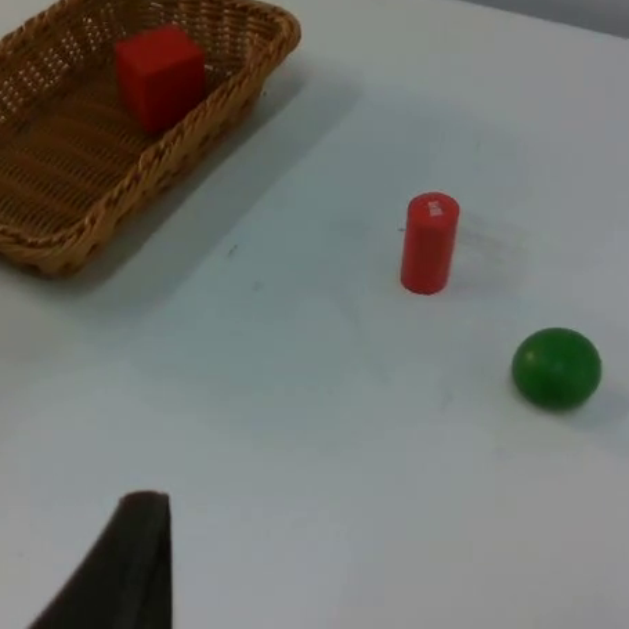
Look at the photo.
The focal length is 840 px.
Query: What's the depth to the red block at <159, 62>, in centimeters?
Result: about 61 centimeters
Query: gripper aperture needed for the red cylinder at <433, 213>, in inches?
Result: about 1 inch
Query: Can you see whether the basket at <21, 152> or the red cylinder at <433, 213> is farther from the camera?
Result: the basket
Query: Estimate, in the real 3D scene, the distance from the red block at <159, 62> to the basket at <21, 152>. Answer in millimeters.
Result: about 126 millimeters
